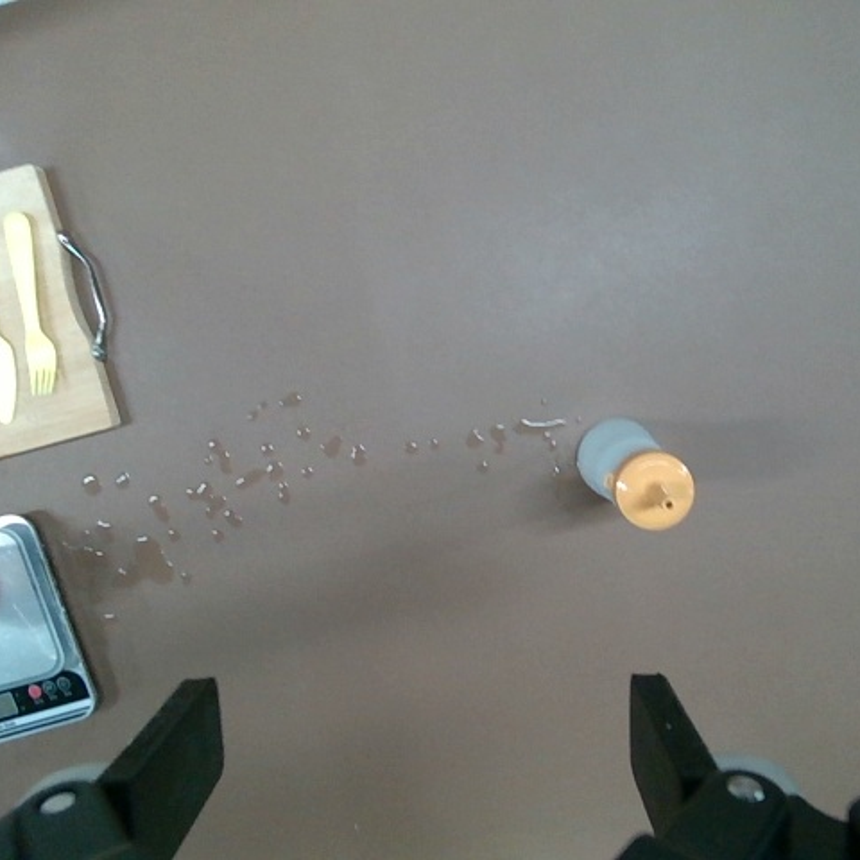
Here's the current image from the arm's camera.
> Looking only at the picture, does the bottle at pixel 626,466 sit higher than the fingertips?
yes
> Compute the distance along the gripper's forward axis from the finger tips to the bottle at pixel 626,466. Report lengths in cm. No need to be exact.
31
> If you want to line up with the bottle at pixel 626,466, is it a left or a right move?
right
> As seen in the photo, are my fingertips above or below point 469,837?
above
